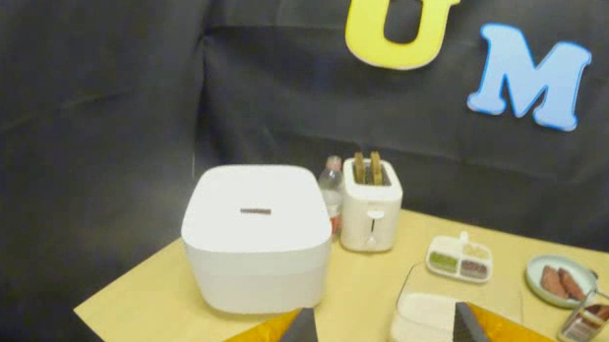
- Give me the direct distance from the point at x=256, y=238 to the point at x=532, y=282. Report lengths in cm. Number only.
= 63.8
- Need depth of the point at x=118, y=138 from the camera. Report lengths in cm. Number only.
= 90.0
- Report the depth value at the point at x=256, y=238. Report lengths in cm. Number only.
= 47.8
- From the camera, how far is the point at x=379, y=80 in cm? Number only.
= 90.5
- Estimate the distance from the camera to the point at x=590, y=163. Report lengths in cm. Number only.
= 66.3
